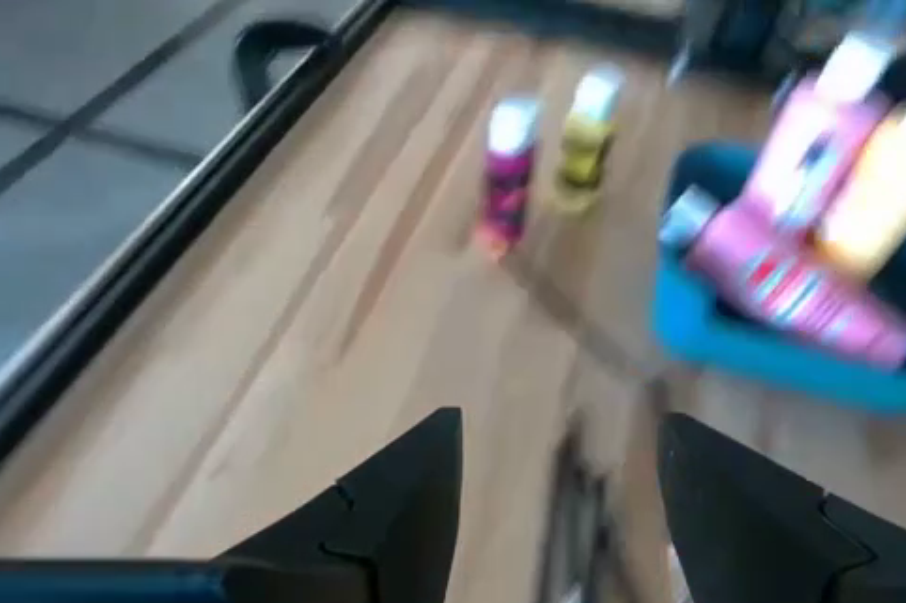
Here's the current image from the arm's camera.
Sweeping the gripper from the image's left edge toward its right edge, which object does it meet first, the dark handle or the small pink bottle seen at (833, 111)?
the dark handle
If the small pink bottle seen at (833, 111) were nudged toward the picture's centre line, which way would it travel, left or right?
left
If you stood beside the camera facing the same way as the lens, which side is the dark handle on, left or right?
left
